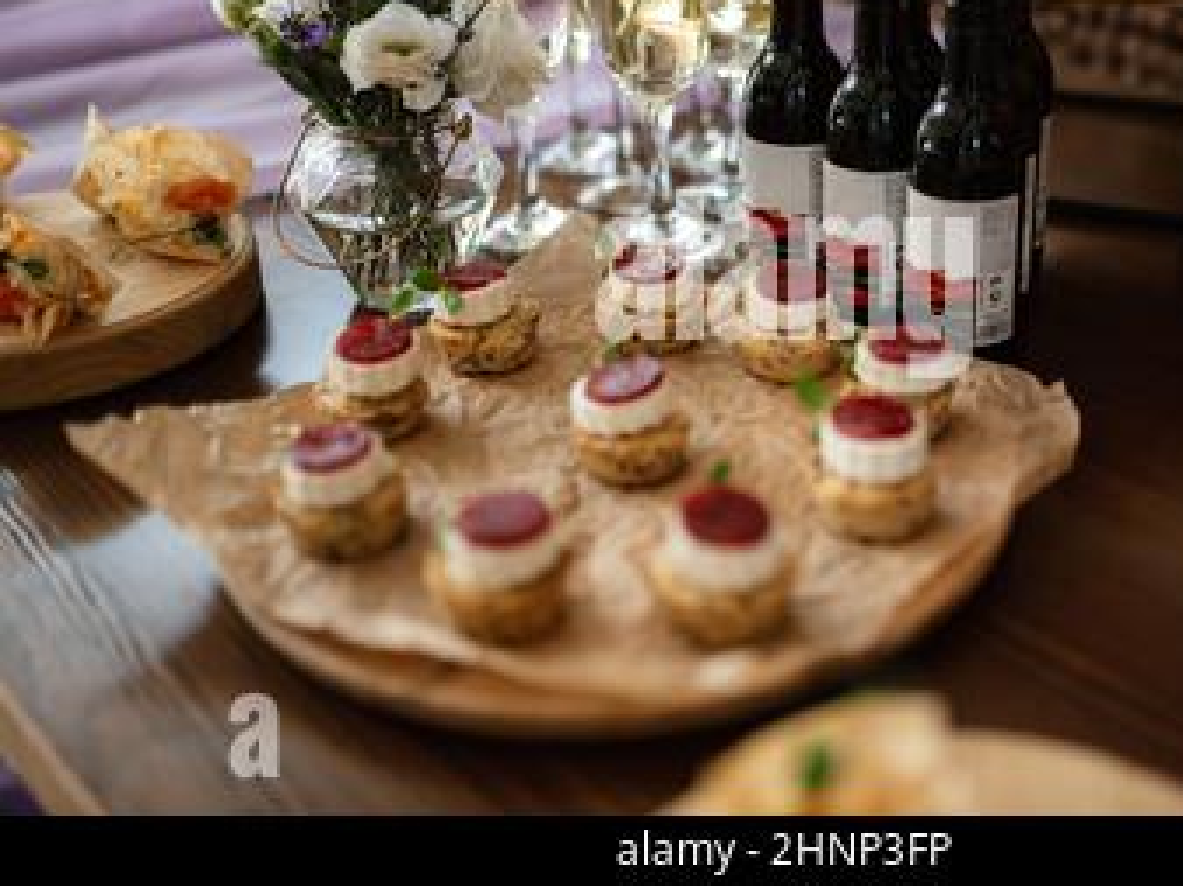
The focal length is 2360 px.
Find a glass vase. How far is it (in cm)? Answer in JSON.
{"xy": [393, 201], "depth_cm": 122.4}
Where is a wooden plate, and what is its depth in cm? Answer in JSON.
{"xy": [579, 712], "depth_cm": 92.3}
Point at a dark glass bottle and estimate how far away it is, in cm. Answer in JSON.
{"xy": [967, 176], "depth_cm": 113.0}
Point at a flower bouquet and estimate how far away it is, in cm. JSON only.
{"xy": [390, 64], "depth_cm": 112.5}
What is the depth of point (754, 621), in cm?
94.3
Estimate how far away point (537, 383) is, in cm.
114.5
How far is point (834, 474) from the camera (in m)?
1.011
